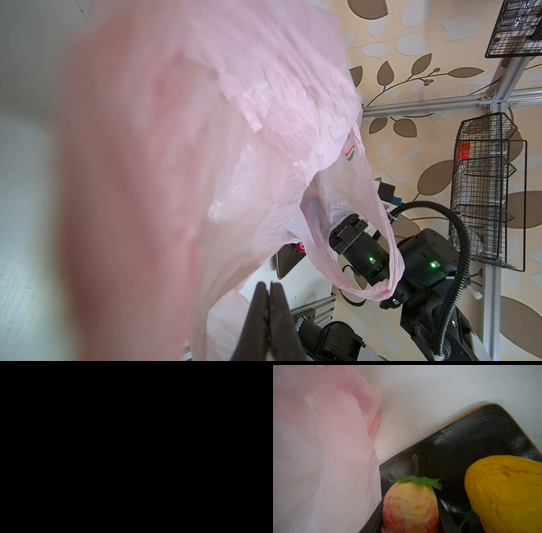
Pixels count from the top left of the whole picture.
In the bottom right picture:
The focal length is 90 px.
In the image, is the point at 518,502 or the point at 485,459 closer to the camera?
the point at 518,502

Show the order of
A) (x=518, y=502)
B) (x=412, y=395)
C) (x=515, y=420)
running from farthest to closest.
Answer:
(x=412, y=395)
(x=515, y=420)
(x=518, y=502)

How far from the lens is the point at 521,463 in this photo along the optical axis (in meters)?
0.07

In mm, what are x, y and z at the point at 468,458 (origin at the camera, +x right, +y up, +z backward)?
(73, -14, -119)

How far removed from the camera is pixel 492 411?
0.368 ft

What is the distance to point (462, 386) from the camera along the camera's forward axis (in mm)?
142

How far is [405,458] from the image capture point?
0.14 metres

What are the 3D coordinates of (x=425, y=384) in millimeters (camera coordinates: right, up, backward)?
(26, 101, -162)

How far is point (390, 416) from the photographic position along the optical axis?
6.97 inches

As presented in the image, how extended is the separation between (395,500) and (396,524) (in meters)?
0.01

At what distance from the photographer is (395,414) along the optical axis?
6.85 inches

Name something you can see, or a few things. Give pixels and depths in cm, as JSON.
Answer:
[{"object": "dark tray", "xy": [476, 435], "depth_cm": 11.7}, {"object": "yellow fruit", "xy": [506, 493], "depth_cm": 6.7}, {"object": "pinkish-orange fake fruit", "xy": [410, 510], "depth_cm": 6.4}]

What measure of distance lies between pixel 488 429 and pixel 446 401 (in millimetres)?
69

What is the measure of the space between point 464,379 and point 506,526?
0.17 metres

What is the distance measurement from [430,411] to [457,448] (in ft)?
0.23

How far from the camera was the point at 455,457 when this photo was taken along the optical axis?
0.407 feet

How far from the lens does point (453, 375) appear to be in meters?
0.15

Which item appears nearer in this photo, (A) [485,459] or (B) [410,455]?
(A) [485,459]
